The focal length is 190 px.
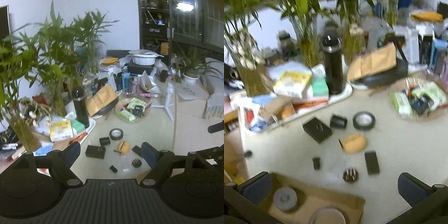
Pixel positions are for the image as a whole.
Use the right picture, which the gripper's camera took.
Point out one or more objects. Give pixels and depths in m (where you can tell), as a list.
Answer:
- cardboard box (353, 202): 0.387 m
- grey disc (285, 199): 0.405 m
- tan pouch (354, 143): 0.519 m
- clear ring (329, 216)
- black box (317, 129): 0.579 m
- round pronged plug (351, 175): 0.468 m

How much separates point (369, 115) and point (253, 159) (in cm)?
39.8

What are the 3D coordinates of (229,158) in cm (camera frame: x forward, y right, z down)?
(103.9, -65.3, 27.5)

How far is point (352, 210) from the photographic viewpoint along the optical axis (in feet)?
1.329

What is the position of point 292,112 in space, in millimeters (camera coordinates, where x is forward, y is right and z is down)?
(646, -146, 0)

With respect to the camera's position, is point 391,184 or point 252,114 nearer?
point 391,184

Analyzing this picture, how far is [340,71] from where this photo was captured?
683 millimetres

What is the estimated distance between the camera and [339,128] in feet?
2.024

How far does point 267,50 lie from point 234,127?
48.6 cm

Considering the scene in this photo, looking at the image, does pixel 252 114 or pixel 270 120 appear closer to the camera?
pixel 270 120

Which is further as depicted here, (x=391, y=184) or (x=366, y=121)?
(x=366, y=121)

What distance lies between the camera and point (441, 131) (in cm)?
56.7

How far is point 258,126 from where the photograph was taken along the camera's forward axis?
59.3cm

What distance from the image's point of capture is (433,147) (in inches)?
20.69

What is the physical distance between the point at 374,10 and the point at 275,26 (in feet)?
2.262

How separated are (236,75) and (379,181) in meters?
0.847

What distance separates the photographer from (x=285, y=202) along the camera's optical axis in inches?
15.81

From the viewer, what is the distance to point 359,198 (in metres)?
0.370
